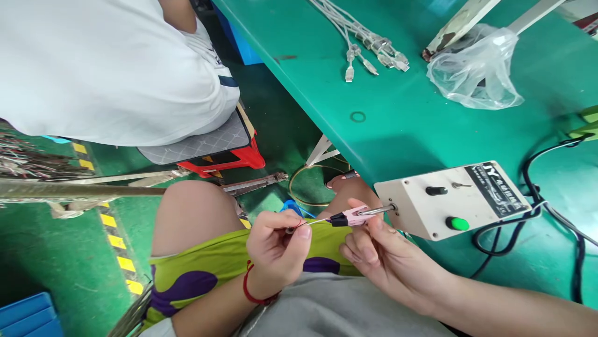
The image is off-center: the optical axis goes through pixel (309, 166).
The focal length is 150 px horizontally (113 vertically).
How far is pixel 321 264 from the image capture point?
1.084ft

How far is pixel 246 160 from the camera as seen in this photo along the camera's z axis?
84.8cm

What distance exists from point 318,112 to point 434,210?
25.2 cm

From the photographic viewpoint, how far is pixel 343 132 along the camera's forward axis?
256 mm

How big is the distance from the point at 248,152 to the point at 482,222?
868mm

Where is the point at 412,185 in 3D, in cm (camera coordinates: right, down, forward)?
(12.1, 2.9, 17.2)

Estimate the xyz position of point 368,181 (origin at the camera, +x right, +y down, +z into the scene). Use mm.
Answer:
(95, 30, 236)

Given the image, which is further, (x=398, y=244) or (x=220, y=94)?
(x=220, y=94)

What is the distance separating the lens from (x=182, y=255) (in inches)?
10.24

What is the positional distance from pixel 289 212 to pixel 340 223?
63mm

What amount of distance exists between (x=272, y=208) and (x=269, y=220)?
863 millimetres

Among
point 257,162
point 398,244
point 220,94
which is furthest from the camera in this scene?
point 257,162

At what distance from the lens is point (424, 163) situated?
0.261 m

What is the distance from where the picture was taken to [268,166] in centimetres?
107.0

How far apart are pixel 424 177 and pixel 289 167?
90.5 cm

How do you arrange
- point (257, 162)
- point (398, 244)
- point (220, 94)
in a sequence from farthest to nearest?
1. point (257, 162)
2. point (220, 94)
3. point (398, 244)

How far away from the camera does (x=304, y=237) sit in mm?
153

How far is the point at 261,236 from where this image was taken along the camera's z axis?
14.9 cm

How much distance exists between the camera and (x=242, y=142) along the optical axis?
1.697ft

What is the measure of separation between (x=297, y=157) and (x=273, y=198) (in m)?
0.414

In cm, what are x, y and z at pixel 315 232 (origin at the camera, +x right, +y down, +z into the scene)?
(1.4, 24.1, 40.8)
